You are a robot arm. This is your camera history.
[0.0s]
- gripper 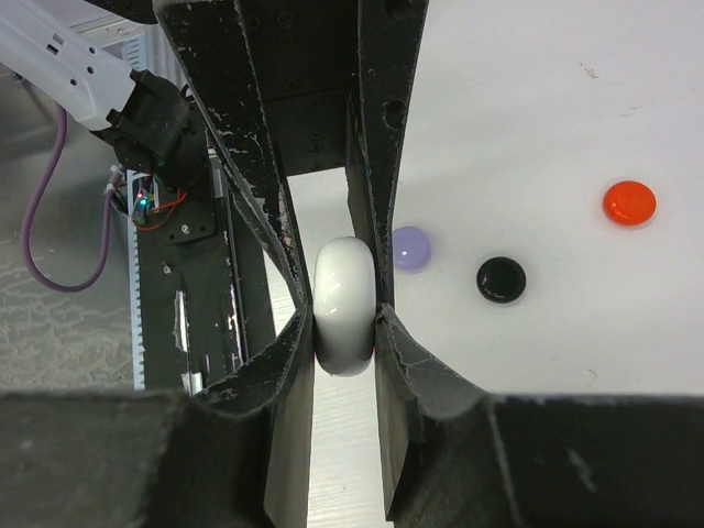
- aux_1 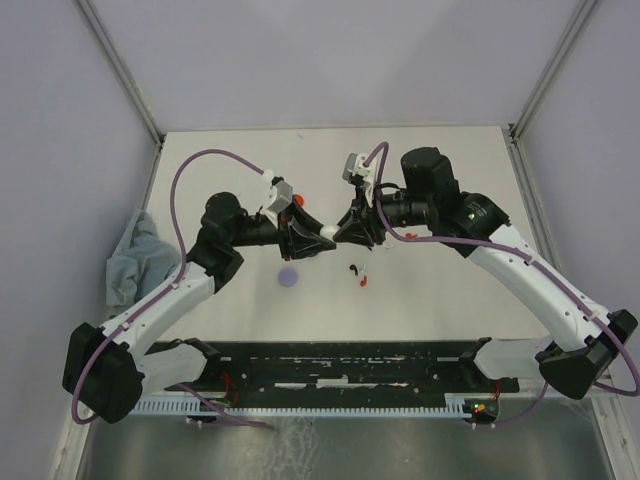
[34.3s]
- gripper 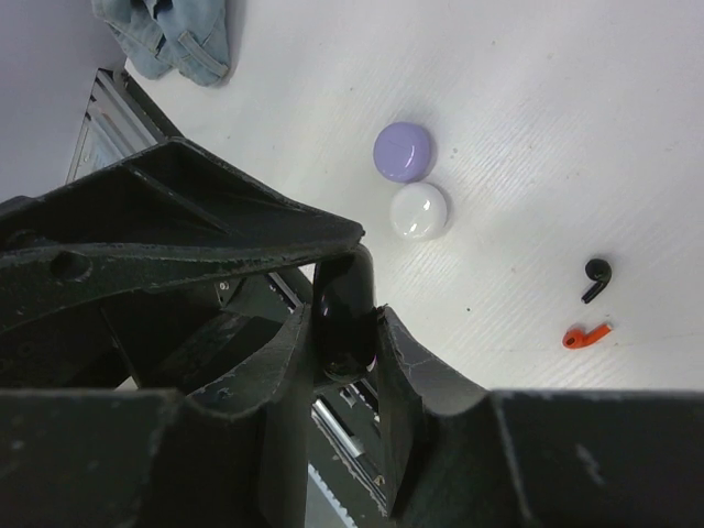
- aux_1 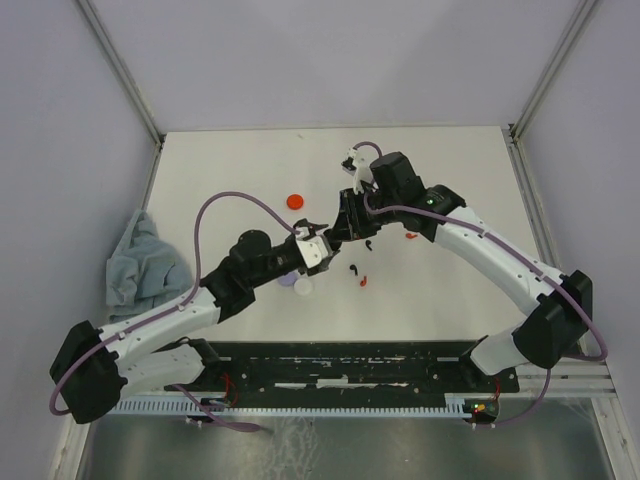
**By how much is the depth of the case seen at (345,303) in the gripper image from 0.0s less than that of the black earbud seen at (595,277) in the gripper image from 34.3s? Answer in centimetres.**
16.1 cm

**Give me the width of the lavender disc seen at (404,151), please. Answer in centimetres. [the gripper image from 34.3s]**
4.9 cm

